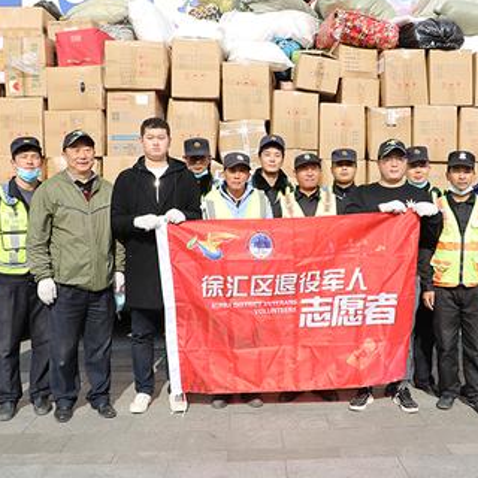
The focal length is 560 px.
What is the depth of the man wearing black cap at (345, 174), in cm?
407.0
